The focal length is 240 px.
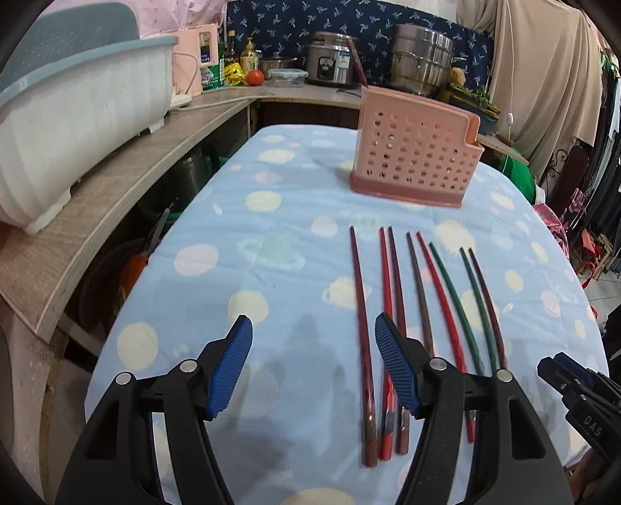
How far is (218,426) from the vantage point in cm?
12.8

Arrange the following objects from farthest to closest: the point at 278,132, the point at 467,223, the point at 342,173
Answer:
the point at 278,132, the point at 342,173, the point at 467,223

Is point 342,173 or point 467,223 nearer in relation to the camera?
point 467,223

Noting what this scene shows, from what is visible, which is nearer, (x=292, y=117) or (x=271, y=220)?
(x=271, y=220)

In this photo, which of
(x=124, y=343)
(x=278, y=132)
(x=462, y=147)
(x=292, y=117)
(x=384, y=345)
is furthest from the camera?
(x=292, y=117)

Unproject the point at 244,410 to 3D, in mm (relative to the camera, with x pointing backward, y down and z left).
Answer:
(-139, 110, 47)

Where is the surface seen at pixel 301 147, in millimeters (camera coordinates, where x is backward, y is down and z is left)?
(-429, -198, 17)

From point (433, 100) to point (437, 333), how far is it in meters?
0.306

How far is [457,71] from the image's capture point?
712mm

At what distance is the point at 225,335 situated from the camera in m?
0.178

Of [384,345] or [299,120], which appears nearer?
[384,345]

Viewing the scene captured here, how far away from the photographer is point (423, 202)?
318 mm

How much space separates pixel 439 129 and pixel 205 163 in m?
0.583

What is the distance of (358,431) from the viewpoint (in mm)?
132

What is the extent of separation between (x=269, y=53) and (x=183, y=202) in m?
1.031

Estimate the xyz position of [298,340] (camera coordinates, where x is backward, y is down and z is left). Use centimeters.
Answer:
(-18.0, 6.9, 1.0)

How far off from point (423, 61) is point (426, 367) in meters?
1.025

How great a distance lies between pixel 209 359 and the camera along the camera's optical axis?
0.259ft

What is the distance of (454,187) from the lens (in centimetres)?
30.4

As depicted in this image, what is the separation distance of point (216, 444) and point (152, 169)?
283 mm

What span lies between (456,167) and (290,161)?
0.857ft

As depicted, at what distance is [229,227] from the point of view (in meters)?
0.264

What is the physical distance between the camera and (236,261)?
23.2 cm
